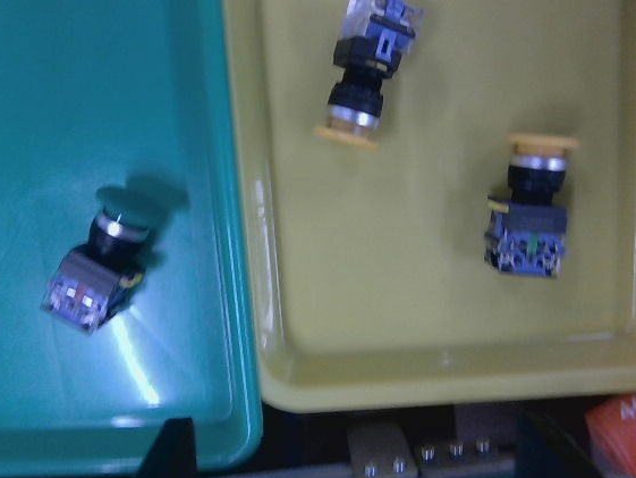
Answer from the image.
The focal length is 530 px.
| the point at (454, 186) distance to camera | 31cm |
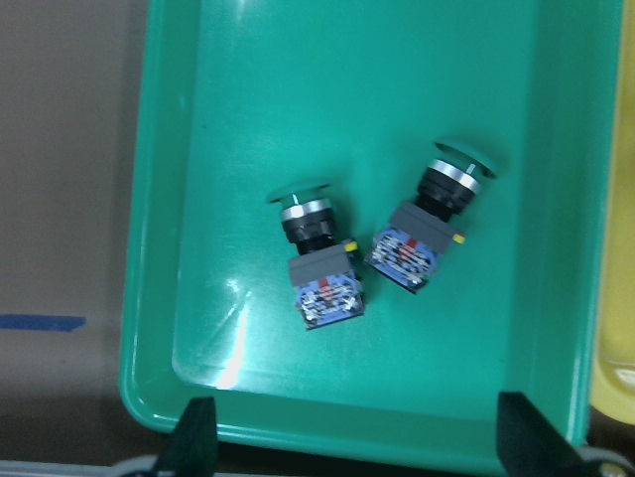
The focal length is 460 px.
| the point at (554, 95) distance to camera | 25cm |
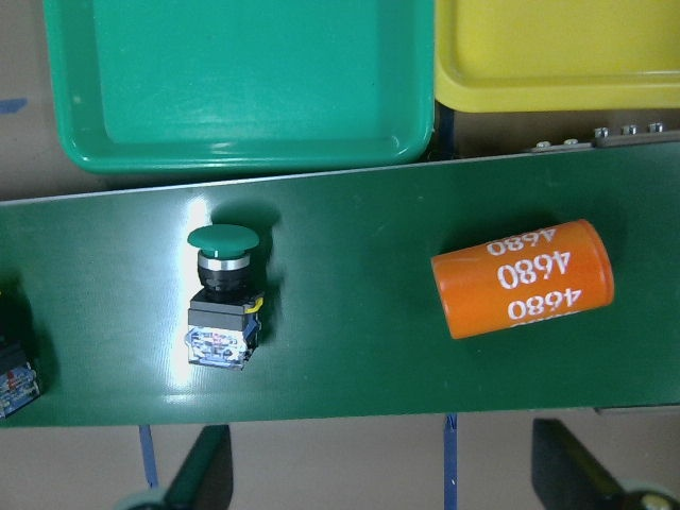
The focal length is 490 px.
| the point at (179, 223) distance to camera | 29cm |
